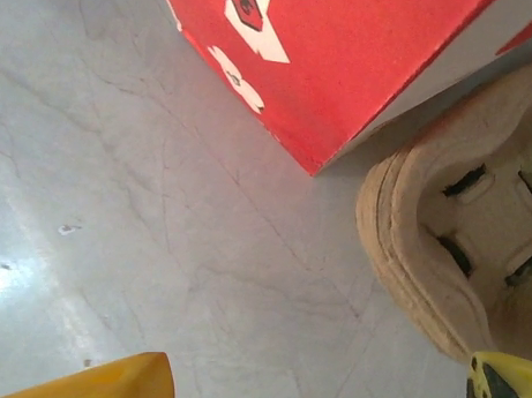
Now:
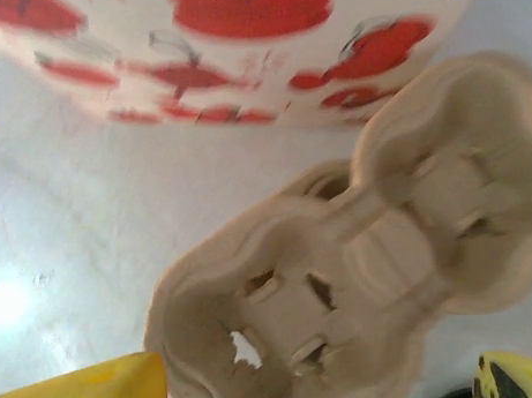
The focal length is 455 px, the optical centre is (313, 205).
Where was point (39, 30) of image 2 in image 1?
out of view
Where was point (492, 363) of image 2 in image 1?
on the gripper
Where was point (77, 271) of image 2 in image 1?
[112, 219]
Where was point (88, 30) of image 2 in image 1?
out of view
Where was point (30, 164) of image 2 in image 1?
[44, 80]
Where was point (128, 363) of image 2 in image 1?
on the gripper
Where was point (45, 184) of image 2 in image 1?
[65, 106]
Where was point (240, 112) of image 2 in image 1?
out of view
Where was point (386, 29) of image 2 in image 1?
out of view
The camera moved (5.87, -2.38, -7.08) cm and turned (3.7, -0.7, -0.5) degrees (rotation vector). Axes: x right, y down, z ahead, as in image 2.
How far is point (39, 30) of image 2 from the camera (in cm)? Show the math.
Match in image 1: out of view, so can't triangulate
Depth ≈ 16.7 cm
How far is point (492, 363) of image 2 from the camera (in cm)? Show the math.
Match in image 1: it moves with the camera, so can't triangulate
Depth ≈ 8.5 cm
